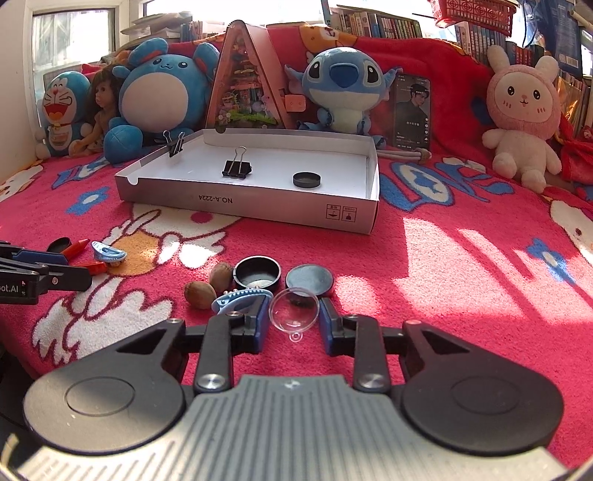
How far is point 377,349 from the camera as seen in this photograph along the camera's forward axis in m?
0.073

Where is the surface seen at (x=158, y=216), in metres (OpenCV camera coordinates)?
(-0.143, -0.021, 0.267)

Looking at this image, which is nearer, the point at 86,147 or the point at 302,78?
the point at 302,78

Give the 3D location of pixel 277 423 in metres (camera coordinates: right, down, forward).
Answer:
(-0.003, 0.036, 0.043)

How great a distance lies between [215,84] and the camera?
1.488 feet

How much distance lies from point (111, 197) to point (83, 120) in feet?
1.506

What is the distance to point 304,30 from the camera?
465mm

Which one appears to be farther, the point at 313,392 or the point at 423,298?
the point at 423,298

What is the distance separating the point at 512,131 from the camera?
0.366m

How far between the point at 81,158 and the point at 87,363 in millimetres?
651

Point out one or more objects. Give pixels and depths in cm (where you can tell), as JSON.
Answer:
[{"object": "black cup", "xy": [257, 274], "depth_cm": 19.7}, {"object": "triangular toy house", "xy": [245, 81], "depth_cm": 45.9}, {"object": "phone", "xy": [411, 111], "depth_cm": 46.7}, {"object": "black lid", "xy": [310, 279], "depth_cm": 18.7}, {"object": "blue clip", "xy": [241, 298], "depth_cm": 15.0}, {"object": "clear plastic dome", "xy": [295, 309]}]

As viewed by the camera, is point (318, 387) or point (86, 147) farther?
point (86, 147)

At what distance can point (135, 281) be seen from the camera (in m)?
0.188

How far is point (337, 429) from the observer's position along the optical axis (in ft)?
0.137

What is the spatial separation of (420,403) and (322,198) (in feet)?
0.654

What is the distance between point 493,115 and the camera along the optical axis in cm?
39.7

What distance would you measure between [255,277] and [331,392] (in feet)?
0.479

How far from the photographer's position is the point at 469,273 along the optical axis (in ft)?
0.635
